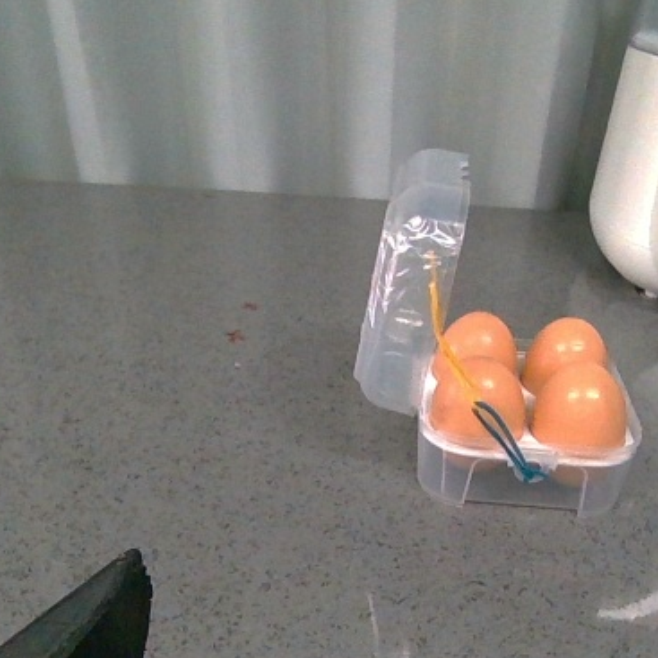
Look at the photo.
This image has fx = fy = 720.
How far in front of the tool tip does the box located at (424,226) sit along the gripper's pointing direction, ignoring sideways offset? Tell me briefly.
Approx. 19.3 cm.

